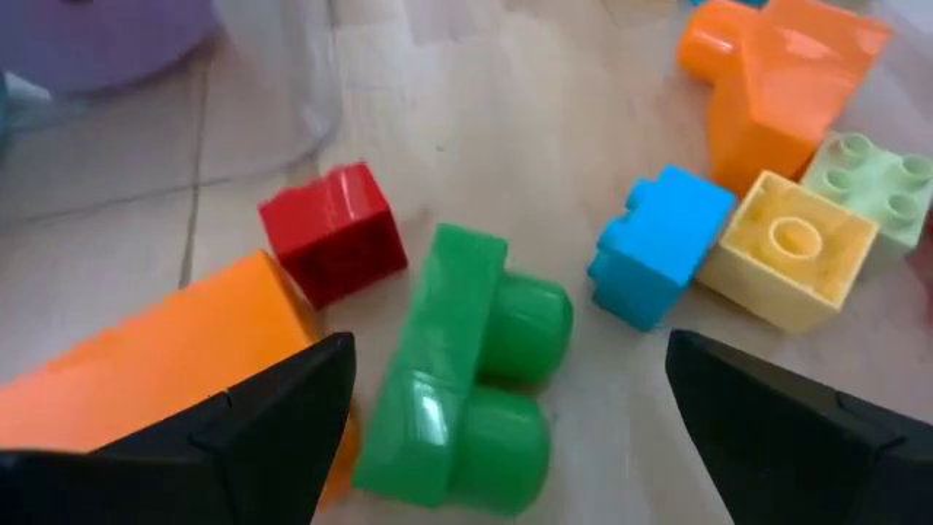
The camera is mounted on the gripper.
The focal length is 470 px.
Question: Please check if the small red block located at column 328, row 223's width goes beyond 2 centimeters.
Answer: Yes.

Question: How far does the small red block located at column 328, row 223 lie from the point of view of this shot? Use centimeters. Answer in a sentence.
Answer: Measured from the camera, the small red block located at column 328, row 223 is 12.0 centimeters away.

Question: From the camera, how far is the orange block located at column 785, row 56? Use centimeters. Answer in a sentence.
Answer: The range from the camera to the orange block located at column 785, row 56 is 14.5 centimeters.

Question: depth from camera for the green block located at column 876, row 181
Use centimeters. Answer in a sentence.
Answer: The range from the camera to the green block located at column 876, row 181 is 13.4 centimeters.

